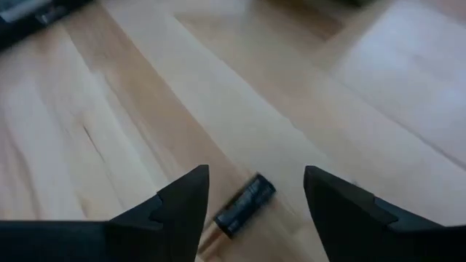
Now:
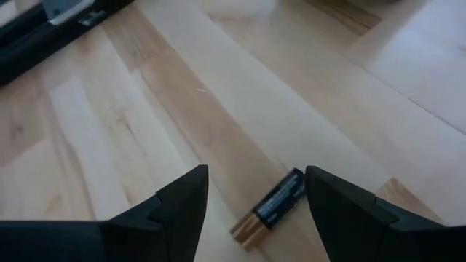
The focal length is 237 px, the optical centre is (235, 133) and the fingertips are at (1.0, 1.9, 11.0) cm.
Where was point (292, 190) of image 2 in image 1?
[254, 196]
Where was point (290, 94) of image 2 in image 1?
[256, 99]
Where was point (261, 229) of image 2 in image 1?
[221, 238]
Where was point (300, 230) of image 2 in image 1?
[264, 237]
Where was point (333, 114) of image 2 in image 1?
[297, 119]
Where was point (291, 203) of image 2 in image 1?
[253, 209]
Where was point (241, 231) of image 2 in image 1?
[201, 240]
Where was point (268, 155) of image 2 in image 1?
[231, 159]
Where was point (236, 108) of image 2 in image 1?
[201, 111]
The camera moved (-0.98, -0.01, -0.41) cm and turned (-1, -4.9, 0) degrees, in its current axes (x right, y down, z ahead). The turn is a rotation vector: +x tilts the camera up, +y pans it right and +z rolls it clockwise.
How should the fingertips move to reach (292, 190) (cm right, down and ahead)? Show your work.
In image 1: (254, 196)
Lens distortion: small
Without the rotation = (254, 196) rotated by (1, 4.9, 0) degrees = (274, 192)
Parallax in x = 274 - 292 = -18 px
Pixels from centre = 274 - 235 = 39 px
Depth = (focal length * move right - pixels from centre * move ahead) / parallax = (237 * (-0.98) - 39 * (-0.41)) / (-18) = (-232.26 - (-15.99)) / (-18) = -216.27 / (-18) = 12.0 cm
Right of the camera = (x - centre x) * depth / focal length = (292 - 235) * 12.0 / 237 = 2.9 cm
Down from the camera = (y - centre y) * depth / focal length = (190 - 133) * 12.0 / 237 = 2.9 cm
Offset = (right, down, depth) - fingertips = (2.9, 2.9, 12.0) - (1.0, 1.9, 11.0) = (1.9, 1.0, 1.0) cm
Between the fingers? maybe
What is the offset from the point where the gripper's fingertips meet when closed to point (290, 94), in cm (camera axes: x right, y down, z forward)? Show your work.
In image 1: (256, 99)
Lens distortion: small
Without the rotation = (256, 99) rotated by (1, 4.9, 0) degrees = (277, 94)
Parallax in x = 277 - 290 = -13 px
Pixels from centre = 277 - 235 = 42 px
Depth = (focal length * move right - pixels from centre * move ahead) / parallax = (237 * (-0.98) - 42 * (-0.41)) / (-13) = (-232.26 - (-17.22)) / (-13) = -215.04 / (-13) = 16.5 cm
Right of the camera = (x - centre x) * depth / focal length = (290 - 235) * 16.5 / 237 = 3.8 cm
Down from the camera = (y - centre y) * depth / focal length = (94 - 133) * 16.5 / 237 = -2.7 cm
Offset = (right, down, depth) - fingertips = (3.8, -2.7, 16.5) - (1.0, 1.9, 11.0) = (2.8, -4.6, 5.5) cm
Between the fingers? no
